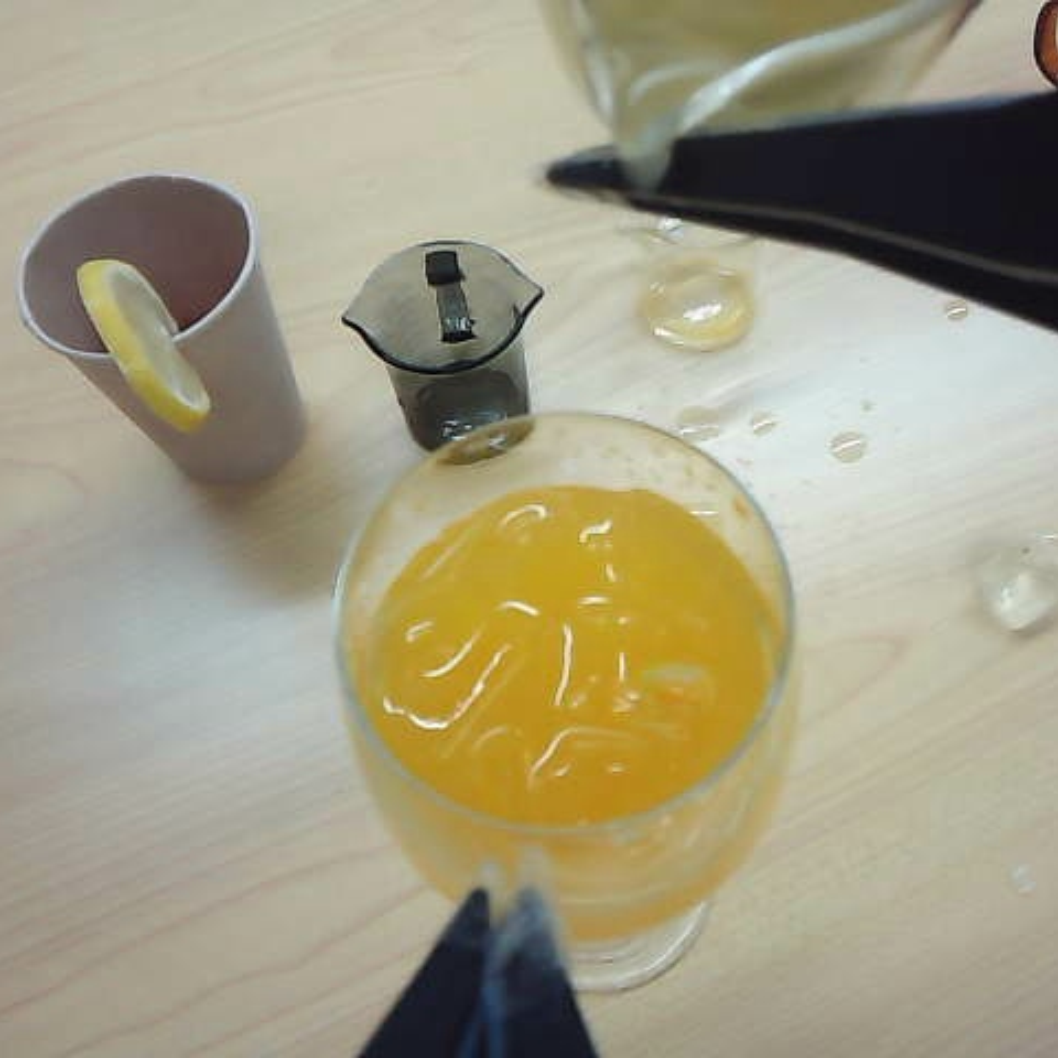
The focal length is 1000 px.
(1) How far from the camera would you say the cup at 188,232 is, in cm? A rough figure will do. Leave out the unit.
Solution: 34
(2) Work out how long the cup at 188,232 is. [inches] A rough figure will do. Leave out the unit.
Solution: 4
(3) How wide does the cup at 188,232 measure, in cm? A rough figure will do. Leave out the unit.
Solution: 6
